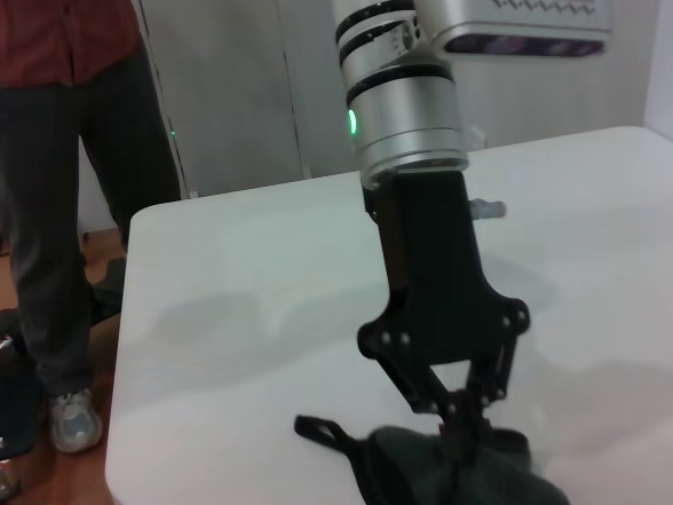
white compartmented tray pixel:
no white compartmented tray in view
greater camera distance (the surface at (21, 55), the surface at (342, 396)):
the surface at (21, 55)
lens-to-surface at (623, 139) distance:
76.9 centimeters
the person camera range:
121.1 centimeters
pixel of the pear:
not in view
